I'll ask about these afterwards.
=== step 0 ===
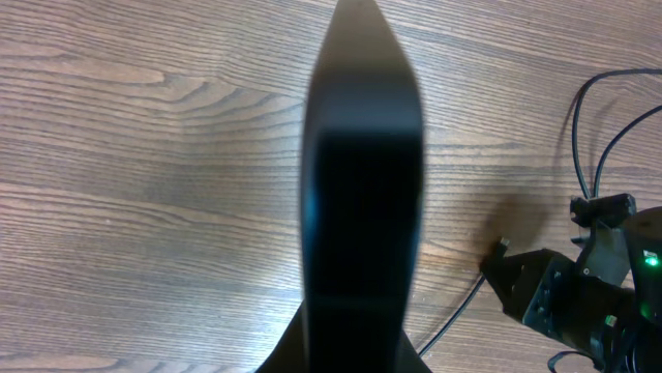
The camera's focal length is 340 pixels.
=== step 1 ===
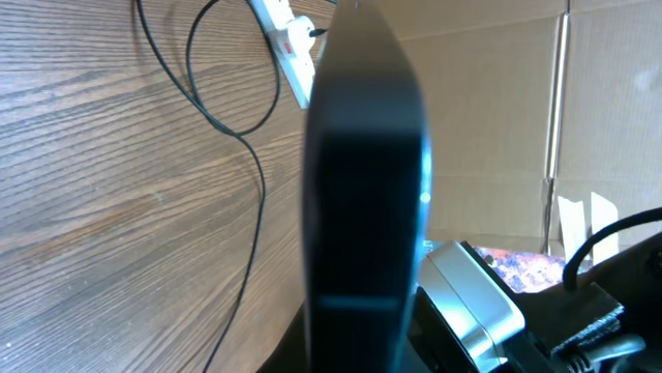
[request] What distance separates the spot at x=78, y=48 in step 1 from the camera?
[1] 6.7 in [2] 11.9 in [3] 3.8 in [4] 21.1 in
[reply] [2]
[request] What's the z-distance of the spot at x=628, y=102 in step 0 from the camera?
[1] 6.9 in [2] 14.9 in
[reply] [2]
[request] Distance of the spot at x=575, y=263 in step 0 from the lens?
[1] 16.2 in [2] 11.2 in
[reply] [2]
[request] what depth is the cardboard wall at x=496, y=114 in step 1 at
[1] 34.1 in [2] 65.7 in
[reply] [1]
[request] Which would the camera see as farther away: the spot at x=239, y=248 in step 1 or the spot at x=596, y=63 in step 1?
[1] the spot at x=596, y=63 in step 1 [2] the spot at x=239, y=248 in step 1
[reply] [1]
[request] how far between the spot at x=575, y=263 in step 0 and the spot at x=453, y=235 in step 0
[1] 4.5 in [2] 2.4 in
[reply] [1]
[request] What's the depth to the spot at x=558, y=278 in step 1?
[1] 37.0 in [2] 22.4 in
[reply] [1]
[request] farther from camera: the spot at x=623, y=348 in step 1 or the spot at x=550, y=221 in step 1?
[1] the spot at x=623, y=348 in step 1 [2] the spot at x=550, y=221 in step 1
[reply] [2]
